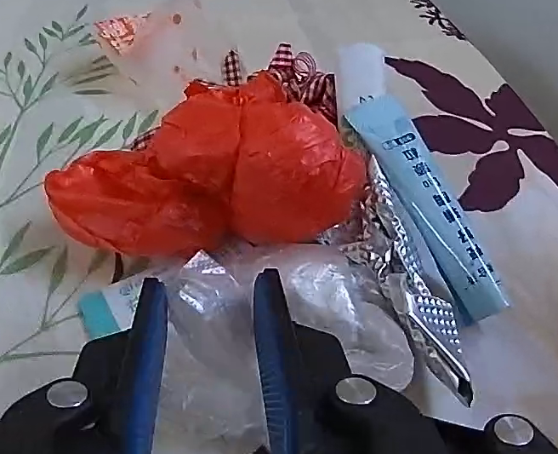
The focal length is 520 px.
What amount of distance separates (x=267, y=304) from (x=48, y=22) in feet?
0.908

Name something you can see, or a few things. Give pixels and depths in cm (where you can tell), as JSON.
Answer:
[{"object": "crumpled clear plastic bag", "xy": [338, 316]}, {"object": "light blue tube", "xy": [424, 189], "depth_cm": 17.0}, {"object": "red-orange plastic bag", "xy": [211, 180], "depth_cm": 14.6}, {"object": "checked cloth scrap", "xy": [287, 69]}, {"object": "foil blister strip", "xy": [424, 316], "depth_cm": 14.4}, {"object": "clear red-dotted wrapper", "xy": [150, 40]}]

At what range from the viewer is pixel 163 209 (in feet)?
0.491

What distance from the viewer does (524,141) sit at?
240 mm

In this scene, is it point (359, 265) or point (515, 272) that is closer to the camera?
point (359, 265)

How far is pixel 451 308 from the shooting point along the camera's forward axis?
150mm

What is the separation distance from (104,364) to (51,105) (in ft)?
0.609

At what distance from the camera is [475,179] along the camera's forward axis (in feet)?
0.716

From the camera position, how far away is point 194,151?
145 mm

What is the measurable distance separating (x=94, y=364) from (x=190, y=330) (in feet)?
0.129

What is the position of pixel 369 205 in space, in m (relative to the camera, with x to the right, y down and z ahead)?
(0.028, -0.006, 0.161)

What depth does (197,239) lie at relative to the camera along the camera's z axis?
6.09 inches

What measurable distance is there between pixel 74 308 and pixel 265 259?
0.224ft

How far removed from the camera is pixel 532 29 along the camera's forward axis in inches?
22.52

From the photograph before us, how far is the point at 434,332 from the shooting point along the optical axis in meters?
0.143

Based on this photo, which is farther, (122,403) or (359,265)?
(359,265)

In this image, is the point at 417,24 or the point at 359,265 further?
the point at 417,24

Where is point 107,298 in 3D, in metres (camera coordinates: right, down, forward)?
(-0.056, 0.024, 0.164)
